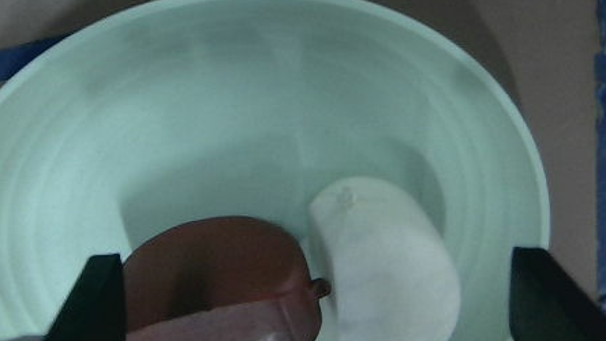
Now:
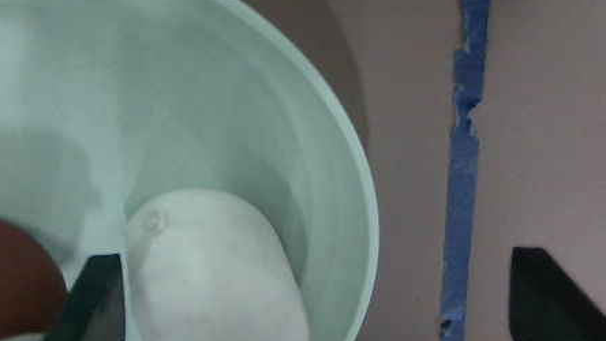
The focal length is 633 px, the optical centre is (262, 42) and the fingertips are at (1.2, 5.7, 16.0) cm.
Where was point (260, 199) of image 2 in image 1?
[418, 187]
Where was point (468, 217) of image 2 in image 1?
out of view
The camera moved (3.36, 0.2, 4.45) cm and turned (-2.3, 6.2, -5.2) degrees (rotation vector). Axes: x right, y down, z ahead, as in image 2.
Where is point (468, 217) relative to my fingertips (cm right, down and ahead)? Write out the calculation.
Match in image 1: out of view, so can't triangulate
Depth by eye ≈ 21.0 cm
Right of the camera = (x − centre x) × depth ÷ focal length = (468 − 262) × 21.0 ÷ 633 = 6.8 cm
Down from the camera = (y − centre y) × depth ÷ focal length = (217 − 42) × 21.0 ÷ 633 = 5.8 cm
From the fingertips = (right, down, depth) − fingertips = (6.8, 5.8, 21.0) − (1.2, 5.7, 16.0) = (5.6, 0.1, 5.0) cm
Between the fingers? no
